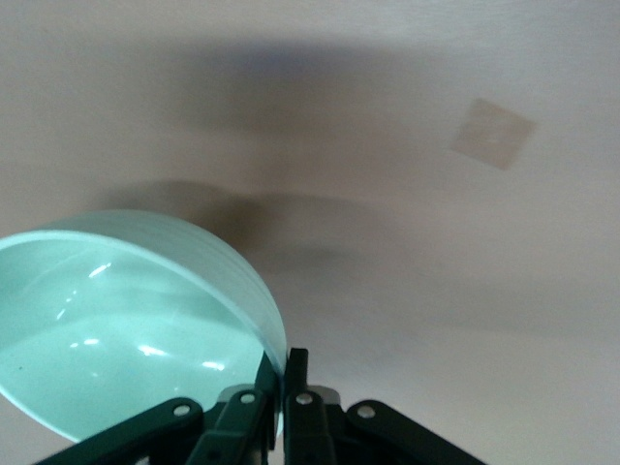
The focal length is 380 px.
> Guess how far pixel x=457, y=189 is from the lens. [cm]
17.7
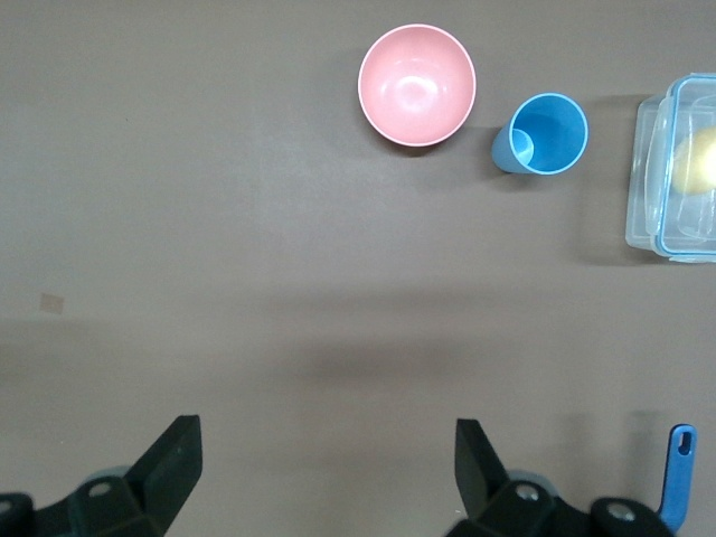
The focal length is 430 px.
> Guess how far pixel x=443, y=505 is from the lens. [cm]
60.6
